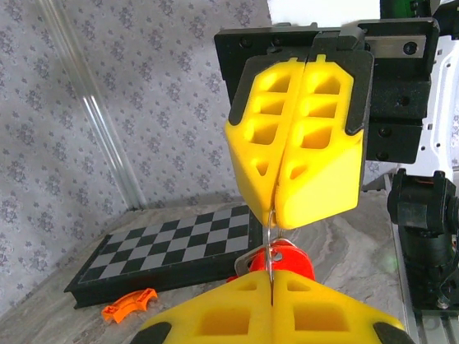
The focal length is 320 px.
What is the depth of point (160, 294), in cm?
56.2
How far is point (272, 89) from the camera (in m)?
0.130
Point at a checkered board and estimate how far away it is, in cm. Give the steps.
Location: (193, 250)
Endpoints: (76, 275), (261, 236)
Span in pixels = √((261 − 76)² + (275 − 236)²) = 189 px
Physical span ≈ 35.8 cm
Depth = focal length × physical span / span in pixels = 320 × 35.8 / 189 = 60.6 cm
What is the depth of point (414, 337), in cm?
38.3
